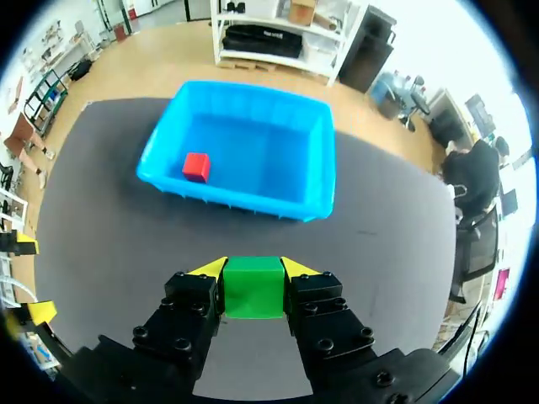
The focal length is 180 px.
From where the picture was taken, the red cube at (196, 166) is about 8.7 in away.
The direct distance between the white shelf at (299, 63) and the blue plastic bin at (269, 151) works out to 58.5 in.
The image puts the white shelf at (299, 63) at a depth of 48.0 in.
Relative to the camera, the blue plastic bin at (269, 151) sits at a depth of 10.7 in.
